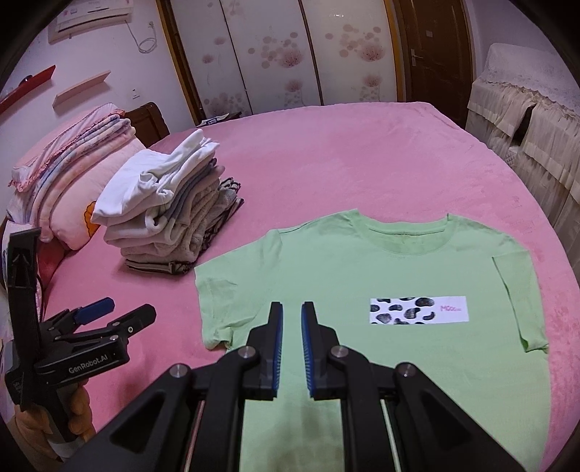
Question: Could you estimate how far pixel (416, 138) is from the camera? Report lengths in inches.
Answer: 22.8 inches.

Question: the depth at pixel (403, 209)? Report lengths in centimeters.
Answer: 36.6 centimeters.

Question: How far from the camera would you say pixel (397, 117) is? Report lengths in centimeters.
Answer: 77.8 centimeters.

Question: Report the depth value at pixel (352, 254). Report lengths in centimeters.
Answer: 32.4 centimeters.

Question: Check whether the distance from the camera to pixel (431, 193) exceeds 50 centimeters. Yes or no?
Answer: No.

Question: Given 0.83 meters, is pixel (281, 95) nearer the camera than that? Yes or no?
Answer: No.

